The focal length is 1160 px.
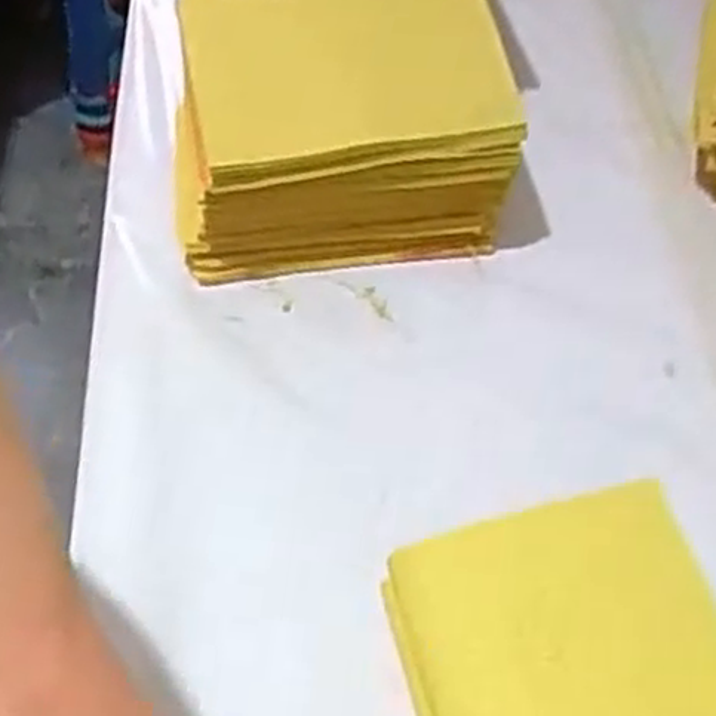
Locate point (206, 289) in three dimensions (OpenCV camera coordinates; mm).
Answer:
(-81, -36, 613)

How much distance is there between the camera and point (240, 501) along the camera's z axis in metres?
0.585

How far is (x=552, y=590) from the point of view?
441 millimetres

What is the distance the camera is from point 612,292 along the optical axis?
62.4 cm

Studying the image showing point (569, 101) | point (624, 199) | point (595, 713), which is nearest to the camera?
point (595, 713)

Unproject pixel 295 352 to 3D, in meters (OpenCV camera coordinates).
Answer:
(-0.033, -0.003, 0.599)

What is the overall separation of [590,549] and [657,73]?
404 millimetres

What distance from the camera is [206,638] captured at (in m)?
0.560

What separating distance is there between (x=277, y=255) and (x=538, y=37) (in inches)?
11.81

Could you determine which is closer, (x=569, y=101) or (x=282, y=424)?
(x=282, y=424)

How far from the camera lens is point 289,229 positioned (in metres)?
0.604

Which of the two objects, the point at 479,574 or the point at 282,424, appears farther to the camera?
the point at 282,424

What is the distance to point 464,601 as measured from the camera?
448 millimetres

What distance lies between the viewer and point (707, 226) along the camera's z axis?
655 mm

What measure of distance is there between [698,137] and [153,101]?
0.366 metres

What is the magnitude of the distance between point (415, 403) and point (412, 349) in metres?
0.029

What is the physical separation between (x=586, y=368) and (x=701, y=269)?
9.3 centimetres

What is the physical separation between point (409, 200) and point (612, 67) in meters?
0.238

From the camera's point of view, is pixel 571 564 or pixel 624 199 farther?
pixel 624 199

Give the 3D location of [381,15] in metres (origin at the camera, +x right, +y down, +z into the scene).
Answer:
(0.012, -0.190, 0.652)

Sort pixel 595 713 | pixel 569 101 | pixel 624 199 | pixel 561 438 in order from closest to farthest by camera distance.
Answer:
pixel 595 713 < pixel 561 438 < pixel 624 199 < pixel 569 101

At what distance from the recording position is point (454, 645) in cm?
44.4

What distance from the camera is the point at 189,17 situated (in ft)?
2.023
